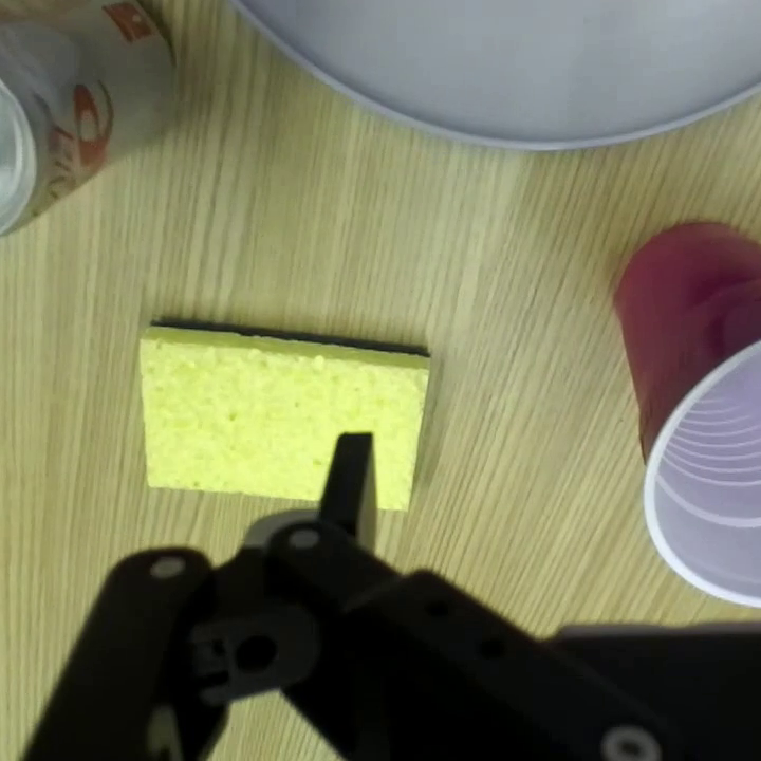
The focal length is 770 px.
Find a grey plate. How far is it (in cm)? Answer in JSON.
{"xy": [541, 75], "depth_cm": 25.7}
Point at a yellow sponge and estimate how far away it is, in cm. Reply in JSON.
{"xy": [255, 397], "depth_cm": 30.4}
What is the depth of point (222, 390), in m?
0.30
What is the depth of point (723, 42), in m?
0.25
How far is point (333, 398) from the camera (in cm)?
30.4
